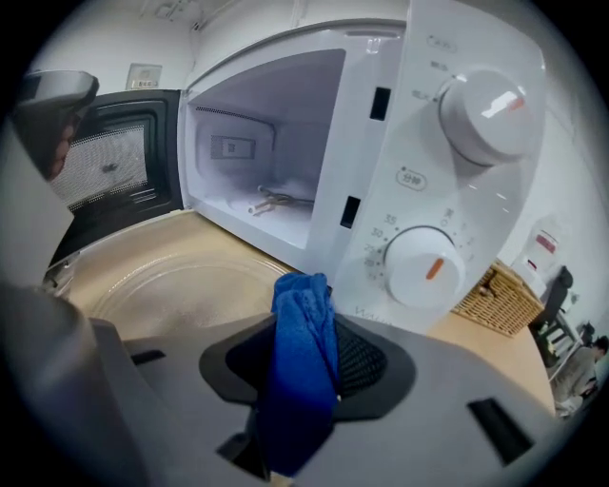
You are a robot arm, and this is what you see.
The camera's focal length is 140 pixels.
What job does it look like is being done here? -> It looks like the microwave is being wiped clean.
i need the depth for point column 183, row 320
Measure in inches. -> 4.3 inches
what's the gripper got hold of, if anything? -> a blue cloth
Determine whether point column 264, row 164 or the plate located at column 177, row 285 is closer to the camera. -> the plate located at column 177, row 285
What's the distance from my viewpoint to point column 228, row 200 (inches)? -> 10.0 inches
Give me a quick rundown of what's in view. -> A white microwave with two control knobs sits on a light wood surface with its door open, and a round clear glass plate lies in front of it. The gripper is in the foreground with a blue cloth. A wicker basket is off to the right, and a person is partly visible in the background.
